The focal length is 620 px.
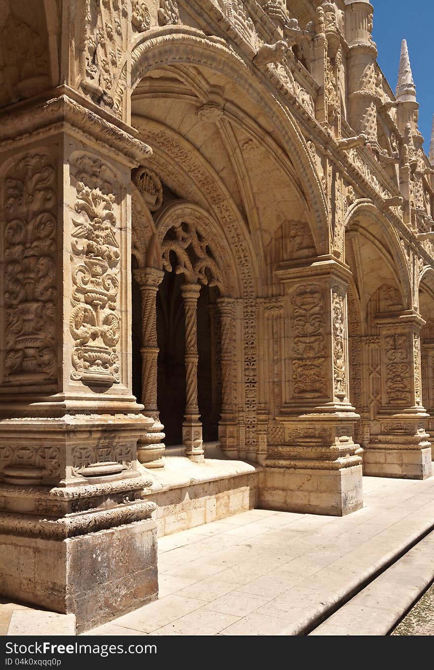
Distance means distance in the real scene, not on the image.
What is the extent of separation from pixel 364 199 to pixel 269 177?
2.43 m

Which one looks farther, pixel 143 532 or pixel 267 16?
pixel 267 16

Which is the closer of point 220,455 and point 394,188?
point 220,455

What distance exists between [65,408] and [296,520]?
4477 mm

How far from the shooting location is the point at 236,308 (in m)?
8.34

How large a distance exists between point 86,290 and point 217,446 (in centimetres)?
492

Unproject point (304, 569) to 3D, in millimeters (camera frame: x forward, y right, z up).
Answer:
(4887, 691, -1850)

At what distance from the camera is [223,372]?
26.8ft

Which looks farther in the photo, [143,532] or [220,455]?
[220,455]

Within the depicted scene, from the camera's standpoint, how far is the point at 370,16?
35.3 ft

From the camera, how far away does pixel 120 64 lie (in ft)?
13.4

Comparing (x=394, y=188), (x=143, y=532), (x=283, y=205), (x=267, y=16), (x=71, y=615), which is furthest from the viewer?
(x=394, y=188)

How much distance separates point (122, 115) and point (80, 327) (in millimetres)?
1477

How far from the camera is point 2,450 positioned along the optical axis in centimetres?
367

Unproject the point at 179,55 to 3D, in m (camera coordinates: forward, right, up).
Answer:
(5.14, -0.31, 2.32)

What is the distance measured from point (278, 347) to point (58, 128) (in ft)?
16.6

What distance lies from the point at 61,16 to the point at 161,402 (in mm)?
8661

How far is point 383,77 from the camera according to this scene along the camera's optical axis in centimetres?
1200

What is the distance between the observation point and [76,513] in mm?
3420

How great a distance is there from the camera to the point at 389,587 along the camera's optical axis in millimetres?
4512

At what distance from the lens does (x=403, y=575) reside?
4898 mm

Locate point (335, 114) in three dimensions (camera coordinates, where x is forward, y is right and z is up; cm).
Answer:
(854, 163, 304)

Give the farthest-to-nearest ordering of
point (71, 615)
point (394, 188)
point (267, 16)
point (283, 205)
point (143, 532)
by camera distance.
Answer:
point (394, 188)
point (283, 205)
point (267, 16)
point (143, 532)
point (71, 615)
